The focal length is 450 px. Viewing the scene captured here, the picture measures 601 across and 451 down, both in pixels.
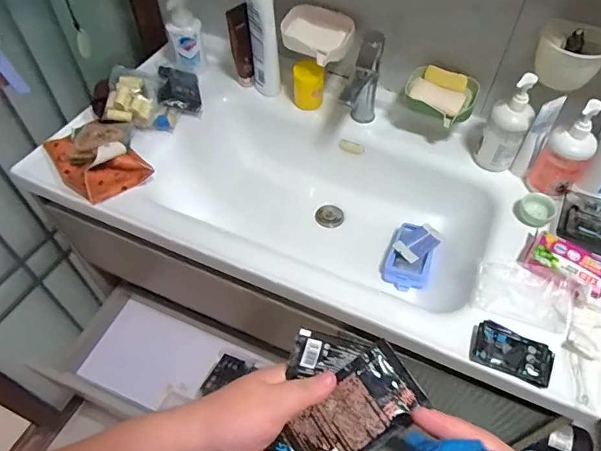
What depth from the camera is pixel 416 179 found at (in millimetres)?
937

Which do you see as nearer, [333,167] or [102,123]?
[102,123]

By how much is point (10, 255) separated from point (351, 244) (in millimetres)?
716

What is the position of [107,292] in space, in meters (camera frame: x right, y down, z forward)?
(-0.479, 0.167, 1.169)

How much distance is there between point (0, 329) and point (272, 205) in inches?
24.95

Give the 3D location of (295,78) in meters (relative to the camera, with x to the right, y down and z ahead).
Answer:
(-0.007, -0.295, 0.916)

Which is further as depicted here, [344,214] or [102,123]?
[344,214]

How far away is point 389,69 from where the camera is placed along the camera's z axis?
0.917 metres

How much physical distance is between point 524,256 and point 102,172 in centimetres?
71.4

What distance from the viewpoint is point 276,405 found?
0.300 m

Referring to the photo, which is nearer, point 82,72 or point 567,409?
point 567,409

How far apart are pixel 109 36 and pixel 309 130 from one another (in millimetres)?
471

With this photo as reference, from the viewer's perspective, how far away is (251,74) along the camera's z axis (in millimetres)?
1001

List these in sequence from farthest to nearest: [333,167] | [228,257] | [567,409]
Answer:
[333,167]
[228,257]
[567,409]

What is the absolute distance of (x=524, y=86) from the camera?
2.339 ft

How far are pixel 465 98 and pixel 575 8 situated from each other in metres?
0.213

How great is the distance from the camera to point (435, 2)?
0.818 metres

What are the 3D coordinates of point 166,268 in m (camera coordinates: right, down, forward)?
(-0.346, 0.113, 1.207)

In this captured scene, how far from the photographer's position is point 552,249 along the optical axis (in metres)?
0.686

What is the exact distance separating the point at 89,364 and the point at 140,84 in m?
0.659

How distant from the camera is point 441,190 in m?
0.919

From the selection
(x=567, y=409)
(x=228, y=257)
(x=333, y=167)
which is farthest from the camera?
(x=333, y=167)

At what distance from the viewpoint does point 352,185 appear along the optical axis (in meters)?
0.965
